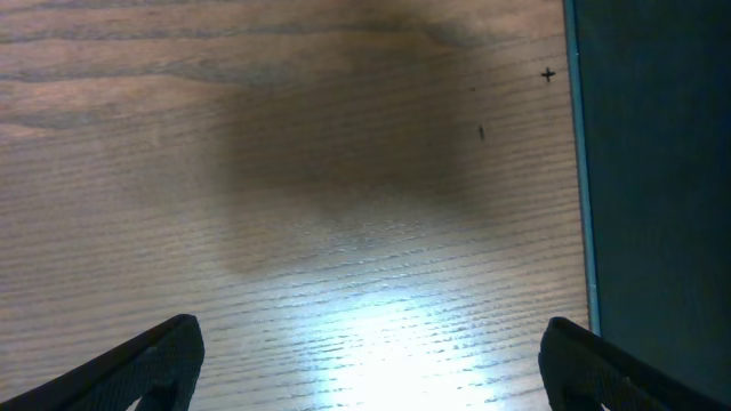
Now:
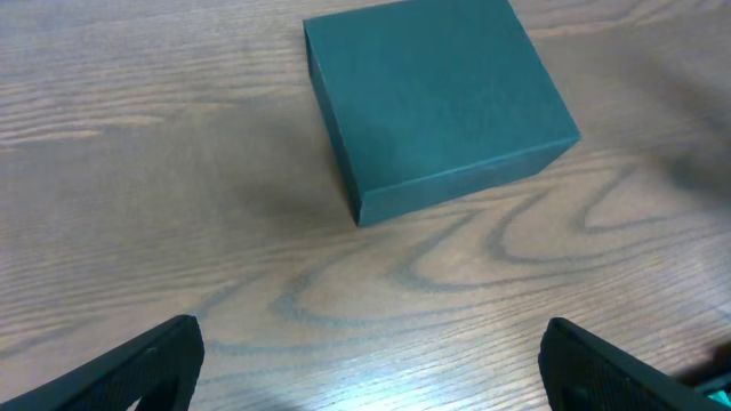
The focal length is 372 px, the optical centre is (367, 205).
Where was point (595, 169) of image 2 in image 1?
out of view
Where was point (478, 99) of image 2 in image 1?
out of view
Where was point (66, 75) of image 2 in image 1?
out of view
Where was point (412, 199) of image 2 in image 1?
out of view
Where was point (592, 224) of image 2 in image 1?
out of view
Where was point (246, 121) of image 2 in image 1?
[69, 179]
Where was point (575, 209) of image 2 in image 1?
out of view
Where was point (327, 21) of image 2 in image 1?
out of view
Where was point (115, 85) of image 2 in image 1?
out of view
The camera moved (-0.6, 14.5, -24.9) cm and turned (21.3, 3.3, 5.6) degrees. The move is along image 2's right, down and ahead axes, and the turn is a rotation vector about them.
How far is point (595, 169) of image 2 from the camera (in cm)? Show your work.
In image 1: out of view, so can't triangulate
Depth by eye ≈ 40.5 cm
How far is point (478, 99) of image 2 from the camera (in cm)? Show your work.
In image 1: out of view, so can't triangulate
Depth by eye ≈ 32.0 cm
